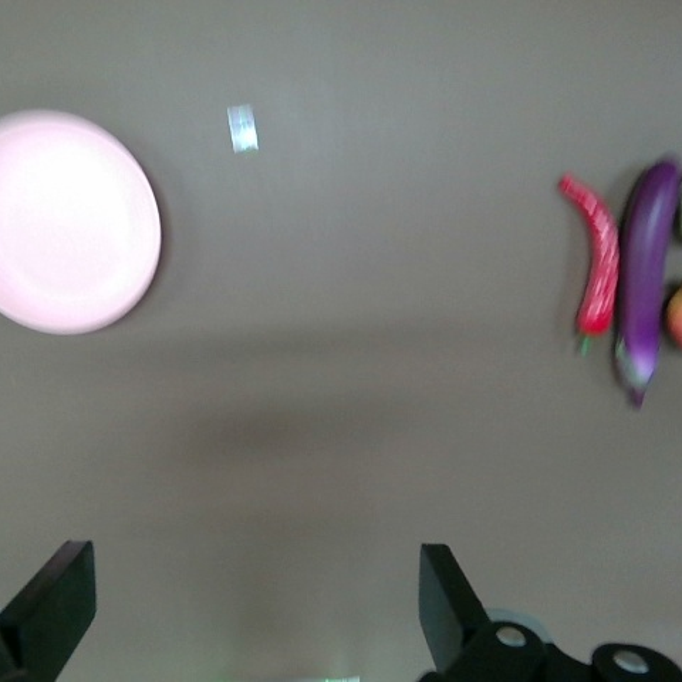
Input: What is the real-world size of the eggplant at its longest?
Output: Approximately 0.22 meters
